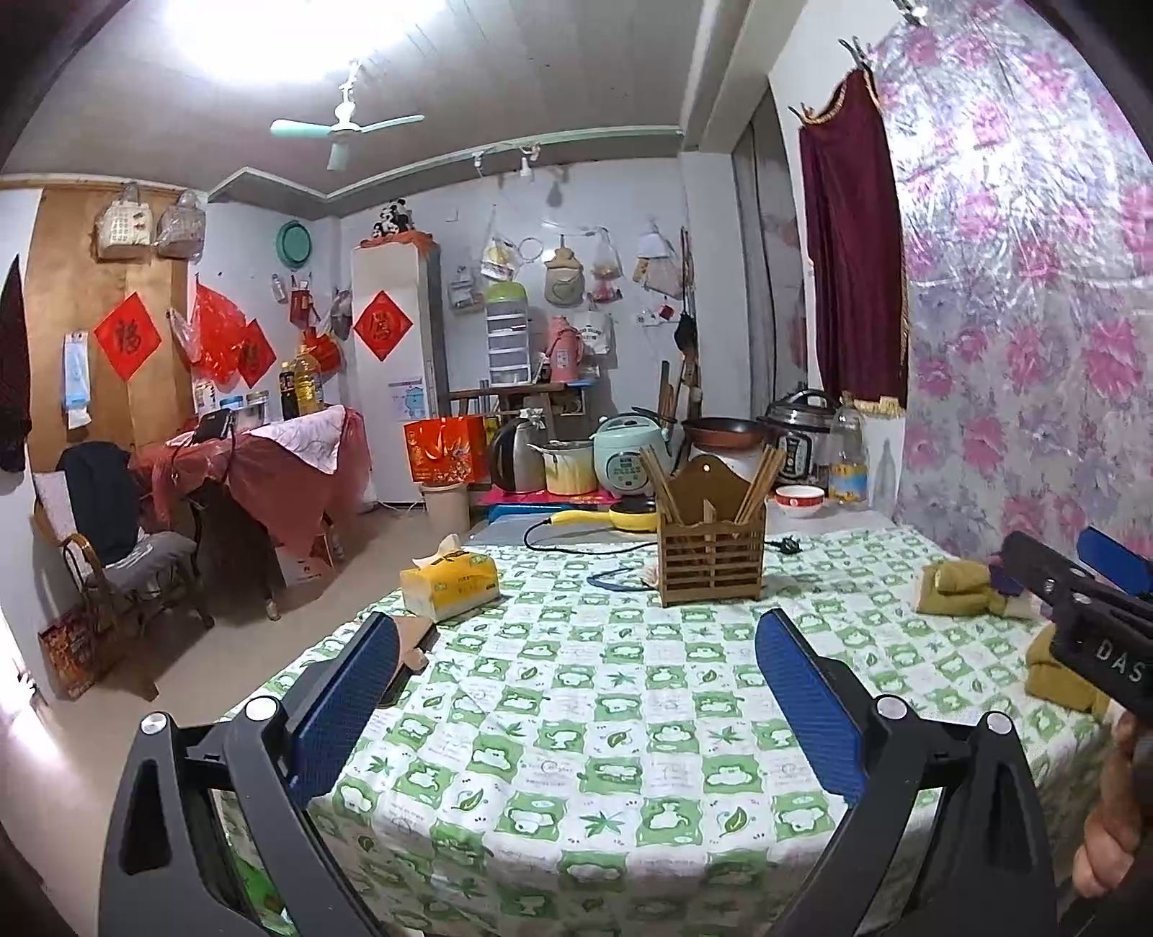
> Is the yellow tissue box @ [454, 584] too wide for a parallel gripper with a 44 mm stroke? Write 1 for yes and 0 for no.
1
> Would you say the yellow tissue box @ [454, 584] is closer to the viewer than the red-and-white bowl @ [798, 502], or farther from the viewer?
closer
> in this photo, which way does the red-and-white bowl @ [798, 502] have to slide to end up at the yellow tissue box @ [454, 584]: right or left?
left
